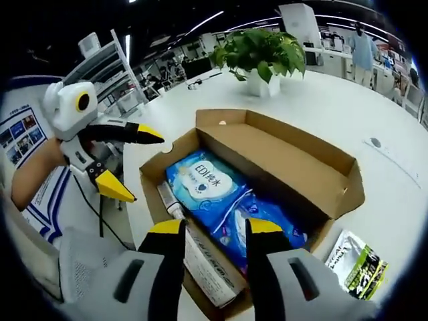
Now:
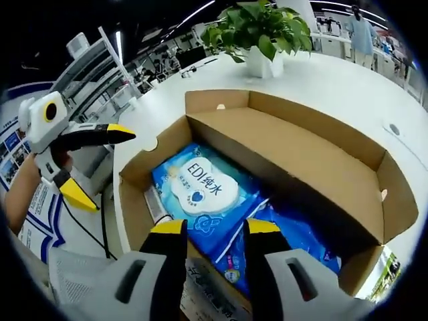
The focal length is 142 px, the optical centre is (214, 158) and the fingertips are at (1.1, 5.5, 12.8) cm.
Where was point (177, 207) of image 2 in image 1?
[186, 195]
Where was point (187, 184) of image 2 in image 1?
[195, 179]
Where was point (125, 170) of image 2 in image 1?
[145, 166]
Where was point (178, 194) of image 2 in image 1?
[187, 186]
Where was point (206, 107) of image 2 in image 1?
[212, 122]
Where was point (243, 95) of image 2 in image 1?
[241, 114]
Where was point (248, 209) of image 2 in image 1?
[237, 195]
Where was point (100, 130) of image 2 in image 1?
[130, 128]
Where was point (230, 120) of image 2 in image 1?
[230, 134]
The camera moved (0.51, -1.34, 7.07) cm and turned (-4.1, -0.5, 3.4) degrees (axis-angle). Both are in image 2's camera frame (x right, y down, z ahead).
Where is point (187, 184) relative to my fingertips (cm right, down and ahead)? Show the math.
In image 1: (195, 179)
Lens distortion: small
Corrected for the turn = (195, 179) rotated by (4.1, 0.5, -3.4) degrees = (197, 170)
Disparity in y = 170 − 184 = -14 px
Pixels from centre = 170 − 158 = 12 px
Depth = (focal length × move down − pixels from centre × move ahead) / disparity = (142 × (-1.34) − 12 × 7.07) / (-14) = (-190.28 − 84.84) / (-14) = -275.12 / (-14) = 19.7 cm
Right of the camera ≈ -3.9 cm
Down from the camera ≈ 3.7 cm
From the fingertips = (right, down, depth) − fingertips = (-3.9, 3.7, 19.7) − (1.1, 5.5, 12.8) = (-5.0, -1.8, 6.9) cm
Between the fingers? no
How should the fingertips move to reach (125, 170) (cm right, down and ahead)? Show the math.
In image 1: (145, 166)
Lens distortion: too large to triangulate
Depth ≈ 19.7 cm
Right of the camera ≈ -14.6 cm
Down from the camera ≈ 2.0 cm
From the fingertips = (right, down, depth) − fingertips = (-14.6, 2.0, 19.7) − (1.1, 5.5, 12.8) = (-15.7, -3.5, 6.9) cm
Between the fingers? no
